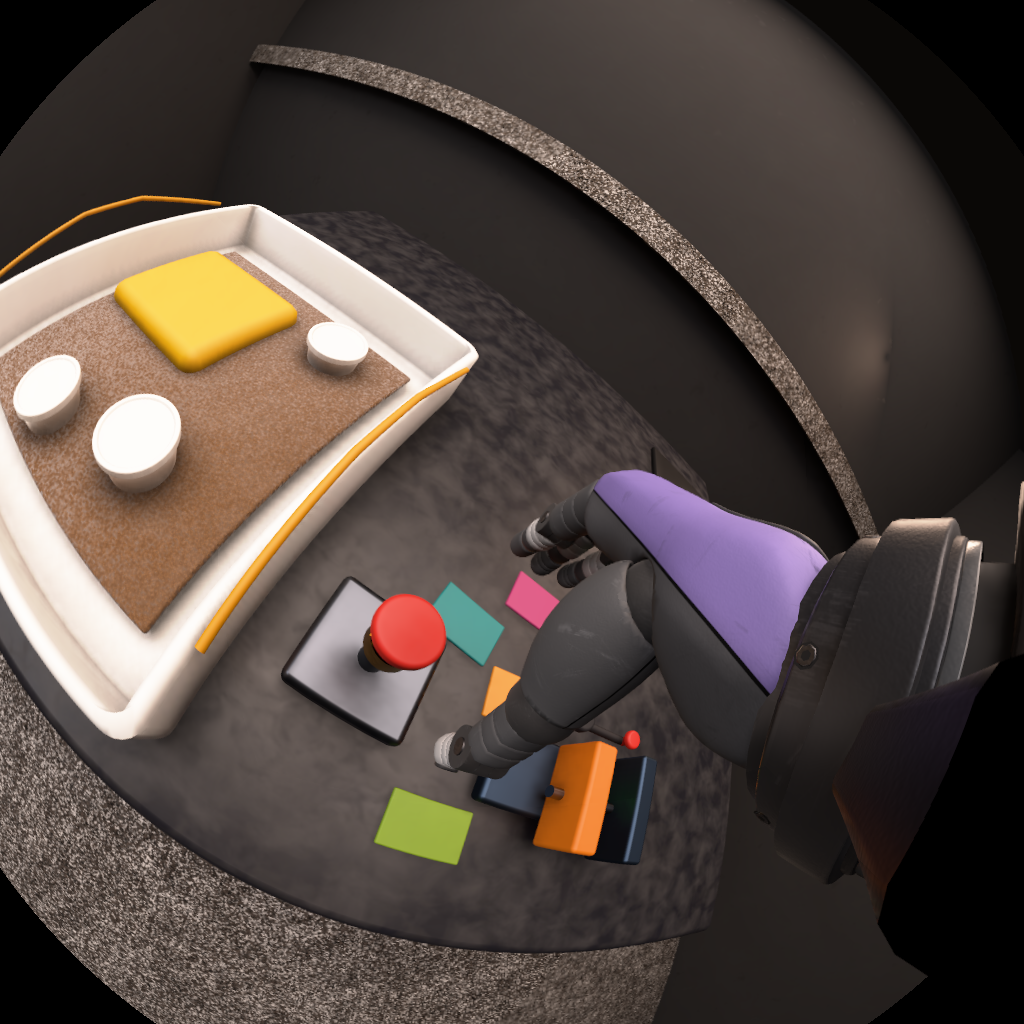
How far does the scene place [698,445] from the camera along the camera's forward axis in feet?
4.569

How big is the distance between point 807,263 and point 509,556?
1.403 metres

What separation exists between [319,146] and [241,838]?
206.4 centimetres

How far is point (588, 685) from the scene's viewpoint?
80 millimetres

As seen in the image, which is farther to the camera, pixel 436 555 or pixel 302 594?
pixel 436 555

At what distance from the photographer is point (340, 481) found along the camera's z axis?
0.297 m

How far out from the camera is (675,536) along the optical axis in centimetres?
7.6

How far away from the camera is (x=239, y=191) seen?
1053 millimetres

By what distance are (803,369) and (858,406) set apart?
32.6cm

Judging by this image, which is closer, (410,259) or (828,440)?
(410,259)

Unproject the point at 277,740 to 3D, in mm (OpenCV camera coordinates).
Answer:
(-194, 189, 228)

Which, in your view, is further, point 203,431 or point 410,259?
point 410,259

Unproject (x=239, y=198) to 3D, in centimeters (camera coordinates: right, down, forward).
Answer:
(-141.1, -162.3, 108.1)

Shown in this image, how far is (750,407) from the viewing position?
1.218 metres

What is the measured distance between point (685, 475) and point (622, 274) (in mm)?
726

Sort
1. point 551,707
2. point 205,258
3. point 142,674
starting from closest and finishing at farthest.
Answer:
point 551,707
point 142,674
point 205,258

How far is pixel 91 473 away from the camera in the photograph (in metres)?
0.189

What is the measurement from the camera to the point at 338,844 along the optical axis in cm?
20.2

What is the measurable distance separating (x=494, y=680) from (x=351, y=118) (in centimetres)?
193.7

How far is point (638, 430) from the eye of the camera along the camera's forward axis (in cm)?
107.8

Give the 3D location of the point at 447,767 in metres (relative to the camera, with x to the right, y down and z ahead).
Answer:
(-0.025, 0.098, 0.119)

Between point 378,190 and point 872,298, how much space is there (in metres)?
1.933

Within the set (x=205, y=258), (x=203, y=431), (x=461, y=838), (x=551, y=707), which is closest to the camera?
(x=551, y=707)
